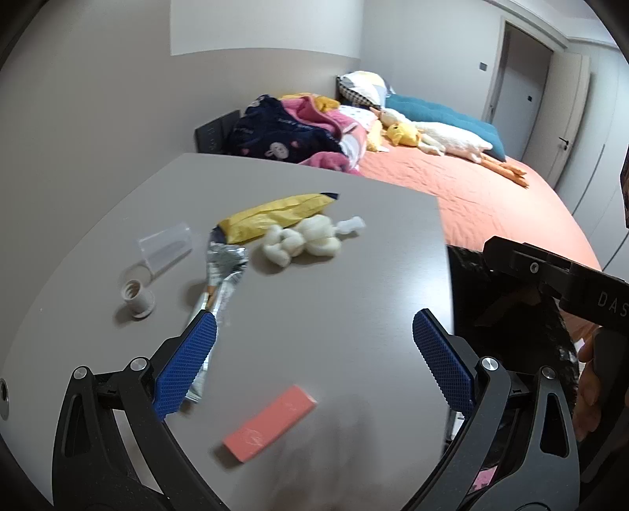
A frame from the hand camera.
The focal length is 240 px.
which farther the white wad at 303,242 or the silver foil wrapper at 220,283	The white wad
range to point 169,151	390 mm
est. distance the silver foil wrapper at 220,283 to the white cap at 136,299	83 mm
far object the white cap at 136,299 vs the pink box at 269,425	The white cap
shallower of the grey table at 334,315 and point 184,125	The grey table at 334,315
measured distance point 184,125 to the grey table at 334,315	472 mm
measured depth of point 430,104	1594 mm
